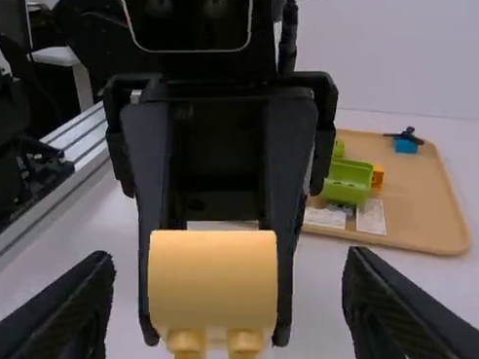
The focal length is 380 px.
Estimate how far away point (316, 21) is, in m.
0.721
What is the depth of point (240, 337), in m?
0.093
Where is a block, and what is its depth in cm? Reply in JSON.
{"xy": [211, 279], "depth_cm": 9.0}
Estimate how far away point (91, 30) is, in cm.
23.9
